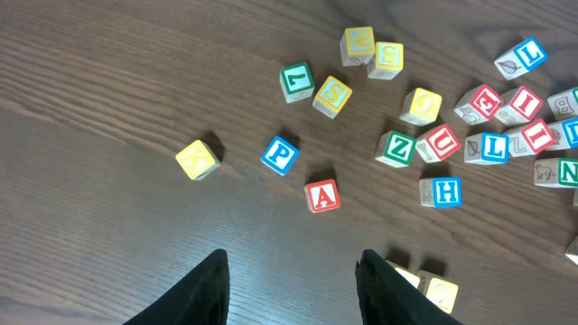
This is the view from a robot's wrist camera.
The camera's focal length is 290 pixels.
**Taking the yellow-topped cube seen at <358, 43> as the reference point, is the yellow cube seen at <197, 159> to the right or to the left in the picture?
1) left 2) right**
1

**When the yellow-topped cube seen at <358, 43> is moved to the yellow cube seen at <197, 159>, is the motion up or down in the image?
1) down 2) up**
1

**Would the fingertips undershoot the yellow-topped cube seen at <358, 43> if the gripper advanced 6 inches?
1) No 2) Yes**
2

